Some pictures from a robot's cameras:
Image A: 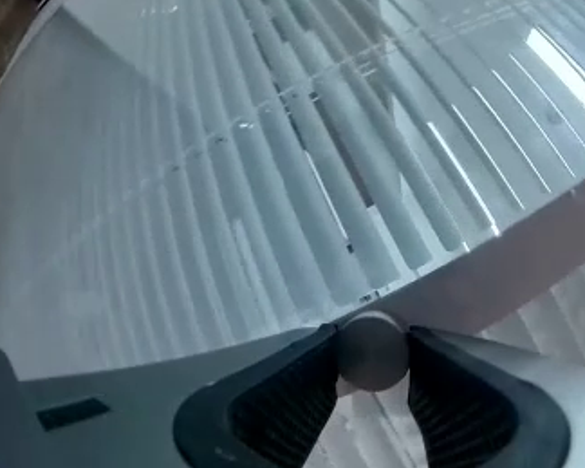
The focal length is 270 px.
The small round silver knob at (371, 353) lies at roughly 4.2 inches from the camera.
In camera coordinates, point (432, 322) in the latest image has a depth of 3.9 inches.
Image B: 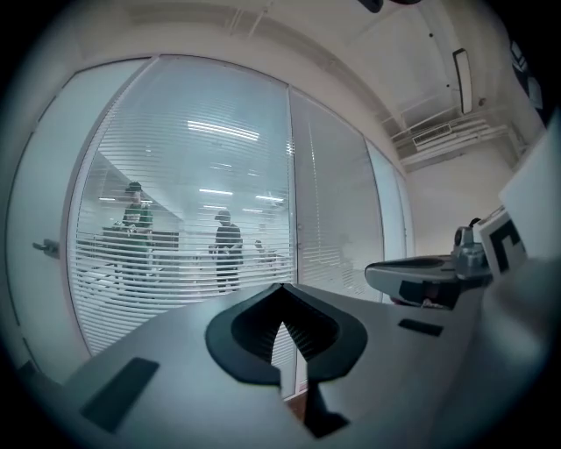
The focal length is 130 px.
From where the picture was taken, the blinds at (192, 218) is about 17.4 inches away.
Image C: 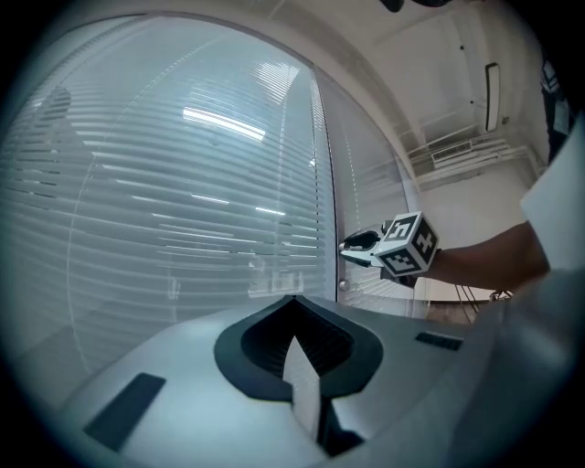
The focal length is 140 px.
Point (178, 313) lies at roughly 5.7 inches from the camera.
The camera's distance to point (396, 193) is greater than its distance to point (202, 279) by 25.9 inches.
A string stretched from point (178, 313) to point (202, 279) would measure 2.5 inches.
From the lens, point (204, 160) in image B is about 19.1 inches away.
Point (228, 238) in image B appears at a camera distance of 19.5 inches.
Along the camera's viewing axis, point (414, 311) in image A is 4.0 inches out.
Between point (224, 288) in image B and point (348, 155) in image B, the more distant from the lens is point (348, 155) in image B.
